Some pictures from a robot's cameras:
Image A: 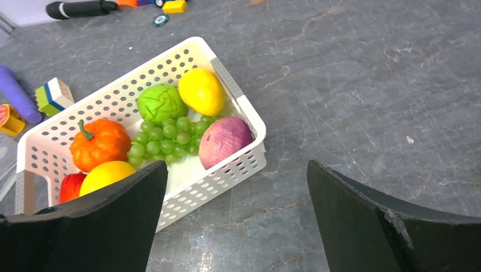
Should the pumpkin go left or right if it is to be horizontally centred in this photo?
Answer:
Right.
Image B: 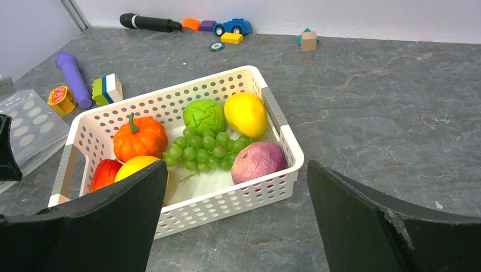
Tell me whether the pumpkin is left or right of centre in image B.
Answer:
Left.
